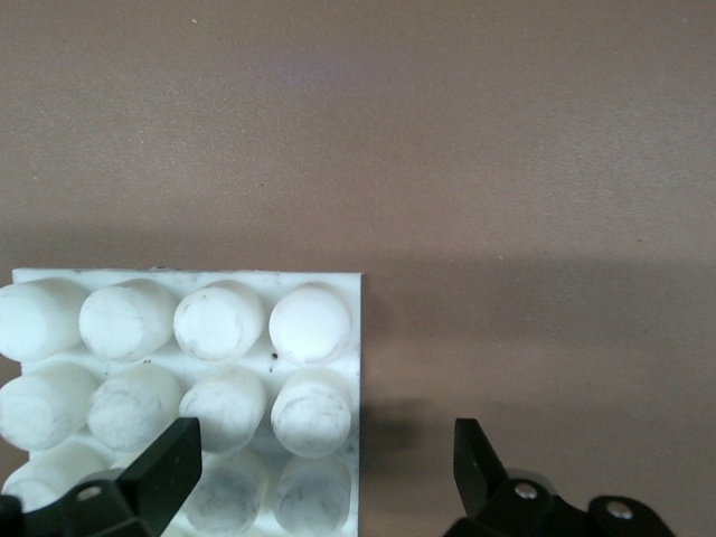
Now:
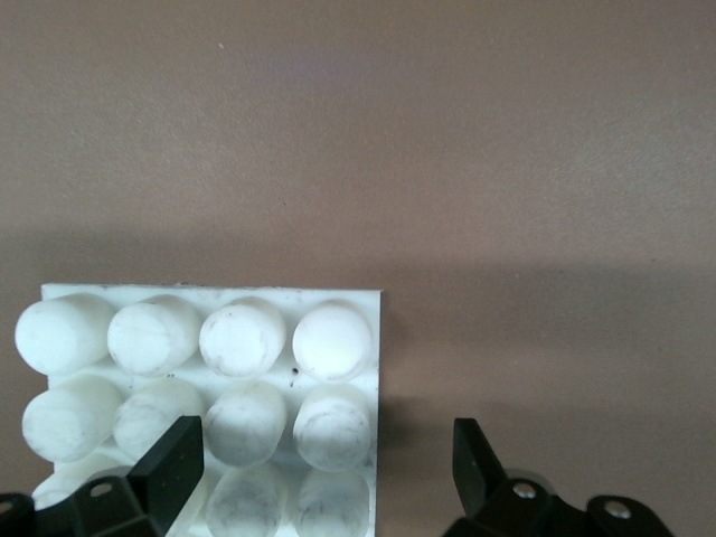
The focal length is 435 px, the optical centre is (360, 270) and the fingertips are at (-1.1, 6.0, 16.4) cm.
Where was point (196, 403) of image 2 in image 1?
[172, 389]
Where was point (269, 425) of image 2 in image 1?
[246, 411]
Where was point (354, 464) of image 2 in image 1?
[333, 450]
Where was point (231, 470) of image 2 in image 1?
[208, 457]
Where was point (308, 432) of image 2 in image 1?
[285, 417]
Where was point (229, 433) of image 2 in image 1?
[205, 419]
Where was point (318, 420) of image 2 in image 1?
[296, 404]
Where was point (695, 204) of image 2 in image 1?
[681, 182]
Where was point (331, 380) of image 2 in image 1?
[309, 364]
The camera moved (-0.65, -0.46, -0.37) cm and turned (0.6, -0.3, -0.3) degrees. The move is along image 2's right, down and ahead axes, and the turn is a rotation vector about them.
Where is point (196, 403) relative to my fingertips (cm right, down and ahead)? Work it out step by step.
In image 1: (172, 389)
Lens distortion: small
Without the rotation = (172, 389) rotated by (-0.6, 0.3, 0.3) degrees = (174, 393)
Disparity in x = 174 - 196 = -22 px
Pixels from centre = 174 - 360 = -186 px
Depth = (focal length * move right - pixels from centre * move ahead) / disparity = (435 * (-0.65) - (-186) * (-0.37)) / (-22) = (-282.75 - 68.82) / (-22) = -351.57 / (-22) = 16.0 cm
Right of the camera = (x - centre x) * depth / focal length = (196 - 360) * 16.0 / 435 = -6.0 cm
Down from the camera = (y - centre y) * depth / focal length = (403 - 270) * 16.0 / 435 = 4.9 cm
Offset = (right, down, depth) - fingertips = (-6.0, 4.9, 16.0) - (-1.1, 6.0, 16.4) = (-4.9, -1.1, -0.4) cm
Between the fingers? no
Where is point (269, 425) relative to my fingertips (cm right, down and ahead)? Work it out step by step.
In image 1: (246, 411)
Lens distortion: small
Without the rotation = (246, 411) rotated by (-0.6, 0.3, 0.3) degrees = (247, 415)
Disparity in x = 247 - 269 = -22 px
Pixels from centre = 247 - 360 = -113 px
Depth = (focal length * move right - pixels from centre * move ahead) / disparity = (435 * (-0.65) - (-113) * (-0.37)) / (-22) = (-282.75 - 41.81) / (-22) = -324.56 / (-22) = 14.8 cm
Right of the camera = (x - centre x) * depth / focal length = (269 - 360) * 14.8 / 435 = -3.1 cm
Down from the camera = (y - centre y) * depth / focal length = (425 - 270) * 14.8 / 435 = 5.3 cm
Offset = (right, down, depth) - fingertips = (-3.1, 5.3, 14.8) - (-1.1, 6.0, 16.4) = (-2.0, -0.7, -1.6) cm
Between the fingers? maybe
